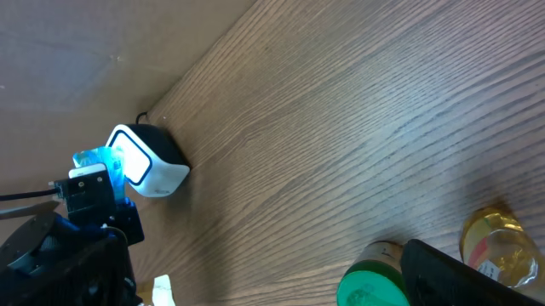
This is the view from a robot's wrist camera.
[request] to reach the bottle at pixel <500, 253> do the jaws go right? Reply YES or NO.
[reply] YES
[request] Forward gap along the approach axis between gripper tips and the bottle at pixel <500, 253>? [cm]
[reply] ~7.9 centimetres
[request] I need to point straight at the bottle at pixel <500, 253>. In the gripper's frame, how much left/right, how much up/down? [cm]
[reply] right: 16.7 centimetres and down: 7.9 centimetres
